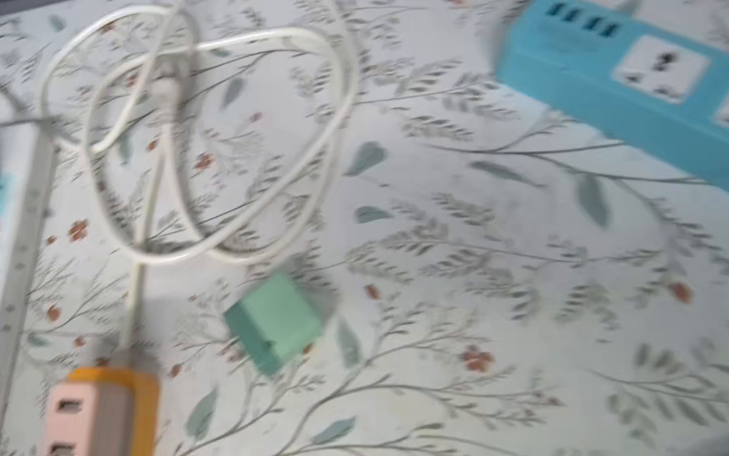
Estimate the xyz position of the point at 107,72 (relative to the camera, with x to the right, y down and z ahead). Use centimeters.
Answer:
(-22.7, -13.1, 35.8)

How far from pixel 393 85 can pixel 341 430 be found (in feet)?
0.738

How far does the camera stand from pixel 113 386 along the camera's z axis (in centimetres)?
20.4

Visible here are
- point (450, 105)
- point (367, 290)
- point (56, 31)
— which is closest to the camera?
point (367, 290)

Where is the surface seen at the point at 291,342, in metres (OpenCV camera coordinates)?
(-0.042, 0.060, 0.250)

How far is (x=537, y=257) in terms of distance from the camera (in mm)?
301

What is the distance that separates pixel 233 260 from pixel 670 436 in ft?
0.793

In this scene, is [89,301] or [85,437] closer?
[85,437]

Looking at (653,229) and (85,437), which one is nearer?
(85,437)

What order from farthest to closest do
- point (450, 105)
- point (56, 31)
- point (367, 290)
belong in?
point (56, 31) → point (450, 105) → point (367, 290)

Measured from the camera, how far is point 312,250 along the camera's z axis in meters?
0.300

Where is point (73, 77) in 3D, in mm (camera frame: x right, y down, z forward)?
(-262, -130, 357)

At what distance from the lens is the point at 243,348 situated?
248 mm

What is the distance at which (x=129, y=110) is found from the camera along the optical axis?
31.3 centimetres

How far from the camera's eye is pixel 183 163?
0.324m

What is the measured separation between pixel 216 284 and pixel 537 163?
0.219 m

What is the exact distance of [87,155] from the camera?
31.0 centimetres

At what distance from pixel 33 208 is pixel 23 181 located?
20 mm

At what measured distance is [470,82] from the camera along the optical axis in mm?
350

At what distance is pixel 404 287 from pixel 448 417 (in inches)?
2.79

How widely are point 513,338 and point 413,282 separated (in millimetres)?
59

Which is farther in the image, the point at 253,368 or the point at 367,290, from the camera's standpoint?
the point at 367,290

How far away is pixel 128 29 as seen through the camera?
378 mm
